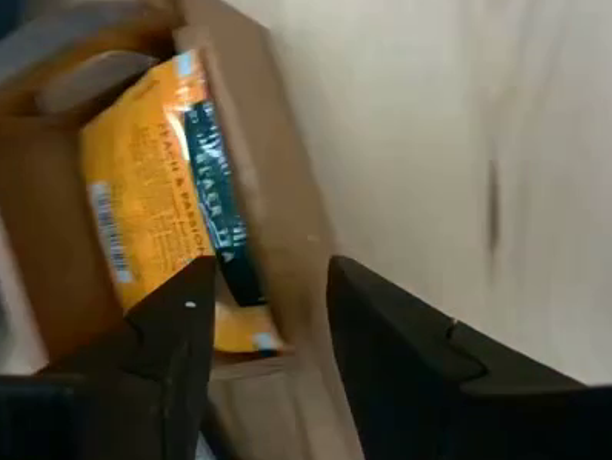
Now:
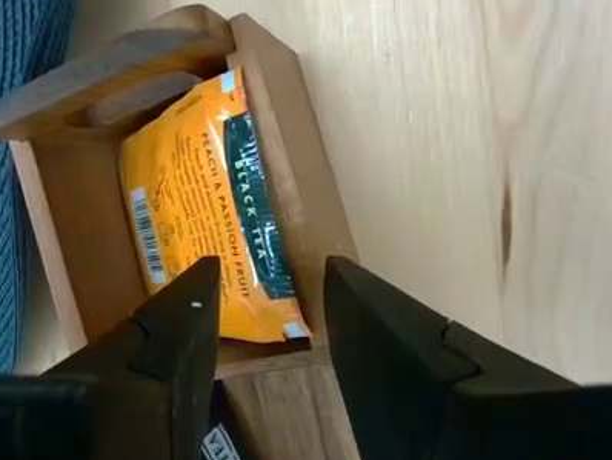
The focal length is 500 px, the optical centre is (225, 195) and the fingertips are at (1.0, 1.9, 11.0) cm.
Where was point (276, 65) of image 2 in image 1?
[234, 41]
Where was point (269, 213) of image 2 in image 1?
[236, 212]
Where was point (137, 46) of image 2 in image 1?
[69, 22]
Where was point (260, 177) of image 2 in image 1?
[224, 173]
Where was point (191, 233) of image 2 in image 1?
[153, 232]
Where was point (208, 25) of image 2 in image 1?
out of view
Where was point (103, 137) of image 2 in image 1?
[56, 127]
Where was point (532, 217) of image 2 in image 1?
[523, 202]
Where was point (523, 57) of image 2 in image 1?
[510, 23]
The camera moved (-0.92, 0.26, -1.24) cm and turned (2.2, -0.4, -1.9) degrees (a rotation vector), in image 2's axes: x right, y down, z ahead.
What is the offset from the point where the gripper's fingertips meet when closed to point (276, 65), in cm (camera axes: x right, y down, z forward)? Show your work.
Same point in image 1: (234, 41)
Lens distortion: small
With the camera's turn undone = (234, 41) rotated by (-2.2, 0.4, 1.9) degrees = (242, 62)
Parallax in x = 242 − 276 = -34 px
Pixels from centre = 242 − 225 = 17 px
Depth = (focal length × move right − pixels from centre × move ahead) ÷ parallax = (500 × (-0.92) − 17 × (-1.24)) ÷ (-34) = (-460 − (-21.08)) ÷ (-34) = -438.92 ÷ (-34) = 12.9 cm
Right of the camera = (x − centre x) × depth ÷ focal length = (276 − 225) × 12.9 ÷ 500 = 1.3 cm
Down from the camera = (y − centre y) × depth ÷ focal length = (65 − 195) × 12.9 ÷ 500 = -3.4 cm
Offset = (right, down, depth) − fingertips = (1.3, -3.4, 12.9) − (1.0, 1.9, 11.0) = (0.3, -5.3, 1.9) cm
Is that point where the fingertips would close? no
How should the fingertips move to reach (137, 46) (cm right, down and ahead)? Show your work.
Same point in image 1: (69, 22)
Lens distortion: small
With the camera's turn undone = (69, 22) rotated by (-2.2, 0.4, 1.9) degrees = (80, 39)
Parallax in x = 80 − 137 = -57 px
Pixels from centre = 80 − 225 = -145 px
Depth = (focal length × move right − pixels from centre × move ahead) ÷ parallax = (500 × (-0.92) − (-145) × (-1.24)) ÷ (-57) = (-460 − 179.8) ÷ (-57) = -639.8 ÷ (-57) = 11.2 cm
Right of the camera = (x − centre x) × depth ÷ focal length = (137 − 225) × 11.2 ÷ 500 = -2.0 cm
Down from the camera = (y − centre y) × depth ÷ focal length = (46 − 195) × 11.2 ÷ 500 = -3.3 cm
Offset = (right, down, depth) − fingertips = (-2.0, -3.3, 11.2) − (1.0, 1.9, 11.0) = (-3.0, -5.2, 0.2) cm
Is that point where the fingertips would close? no
